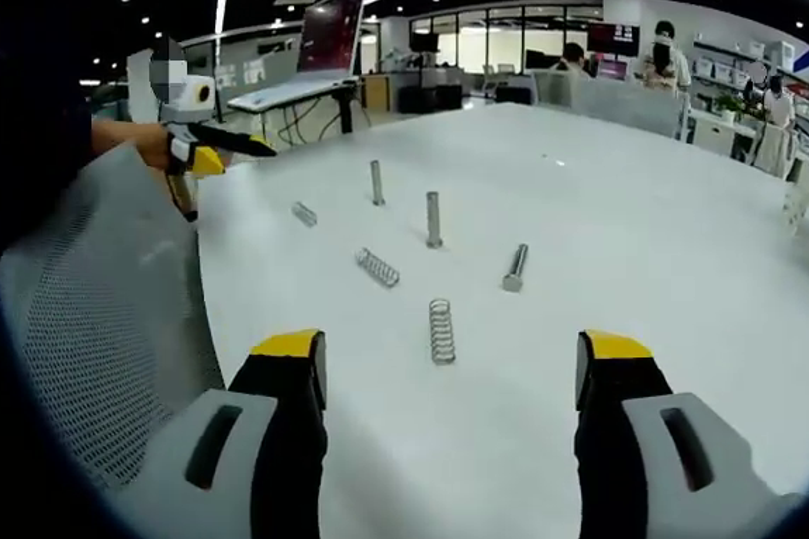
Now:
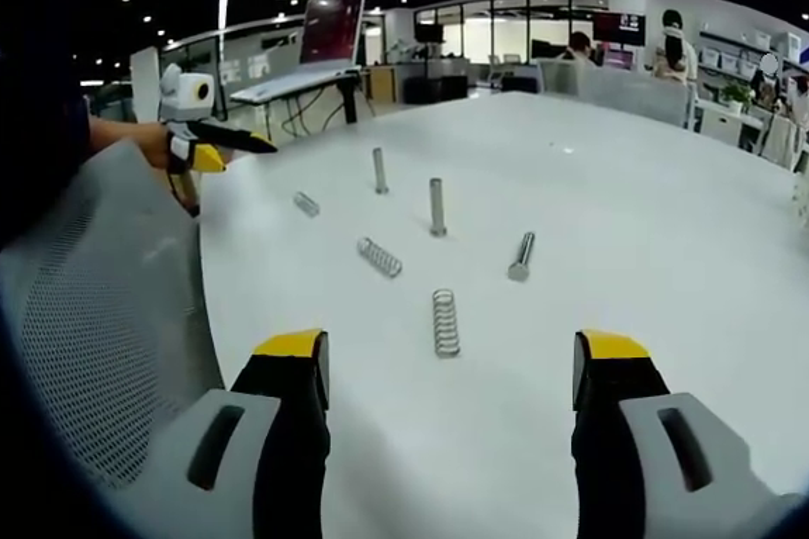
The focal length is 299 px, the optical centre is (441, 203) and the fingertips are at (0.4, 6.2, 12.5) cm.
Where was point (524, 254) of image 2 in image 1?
[518, 265]
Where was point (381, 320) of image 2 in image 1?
[379, 329]
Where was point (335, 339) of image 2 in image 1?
[333, 348]
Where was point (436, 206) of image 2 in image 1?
[433, 218]
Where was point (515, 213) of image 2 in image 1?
[510, 224]
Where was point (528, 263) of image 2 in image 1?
[521, 274]
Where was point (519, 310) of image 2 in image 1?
[514, 319]
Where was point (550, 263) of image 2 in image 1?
[544, 274]
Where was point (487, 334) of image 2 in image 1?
[483, 343]
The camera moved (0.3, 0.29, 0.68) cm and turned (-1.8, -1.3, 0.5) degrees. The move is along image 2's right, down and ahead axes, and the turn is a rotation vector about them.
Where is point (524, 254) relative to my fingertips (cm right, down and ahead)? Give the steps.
Match in image 1: (518, 265)
Lens distortion: small
Corrected for the turn = (518, 265) rotated by (1.8, 1.3, -0.5) degrees = (525, 255)
Parallax in x = 525 - 524 = 1 px, too small to triangulate
Depth ≈ 24.8 cm
Right of the camera ≈ 7.2 cm
Down from the camera ≈ 4.4 cm
From the fingertips = (right, down, depth) - fingertips = (7.2, 4.4, 24.8) - (0.4, 6.2, 12.5) = (6.8, -1.8, 12.3) cm
Between the fingers? no
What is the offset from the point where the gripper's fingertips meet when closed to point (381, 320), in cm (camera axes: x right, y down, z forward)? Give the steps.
Match in image 1: (379, 329)
Lens distortion: small
Corrected for the turn = (379, 329) rotated by (1.8, 1.3, -0.5) degrees = (388, 318)
Parallax in x = 388 - 381 = 7 px, too small to triangulate
Depth ≈ 20.1 cm
Right of the camera ≈ -4.3 cm
Down from the camera ≈ 8.4 cm
From the fingertips = (right, down, depth) - fingertips = (-4.3, 8.4, 20.1) - (0.4, 6.2, 12.5) = (-4.7, 2.2, 7.6) cm
Between the fingers? no
